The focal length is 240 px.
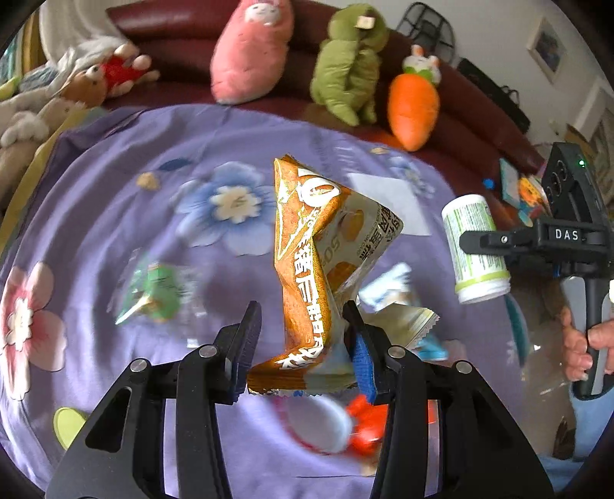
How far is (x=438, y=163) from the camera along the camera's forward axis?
2.691 ft

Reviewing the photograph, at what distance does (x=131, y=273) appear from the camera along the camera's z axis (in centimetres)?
20.6

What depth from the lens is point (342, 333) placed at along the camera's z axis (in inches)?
3.87

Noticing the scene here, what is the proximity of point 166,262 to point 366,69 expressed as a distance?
0.824m

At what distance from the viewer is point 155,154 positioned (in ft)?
1.019

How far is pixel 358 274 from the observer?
11.8cm

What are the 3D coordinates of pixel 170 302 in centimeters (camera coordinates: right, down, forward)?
(-11.2, 4.5, 17.8)

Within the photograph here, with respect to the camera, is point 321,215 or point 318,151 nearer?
point 321,215

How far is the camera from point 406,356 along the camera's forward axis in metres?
0.070

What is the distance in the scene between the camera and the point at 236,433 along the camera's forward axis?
0.502 ft

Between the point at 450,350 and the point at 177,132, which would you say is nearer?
the point at 450,350

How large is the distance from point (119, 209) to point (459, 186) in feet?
3.418

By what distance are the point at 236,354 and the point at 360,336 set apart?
4.7 cm

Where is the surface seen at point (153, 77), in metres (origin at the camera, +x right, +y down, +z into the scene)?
(-0.601, -0.703, 0.626)

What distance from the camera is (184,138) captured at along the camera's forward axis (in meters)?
0.351

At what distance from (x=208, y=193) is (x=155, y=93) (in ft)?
2.190

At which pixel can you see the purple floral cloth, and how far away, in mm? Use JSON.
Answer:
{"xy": [115, 230], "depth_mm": 223}

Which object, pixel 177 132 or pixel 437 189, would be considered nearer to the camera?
pixel 177 132
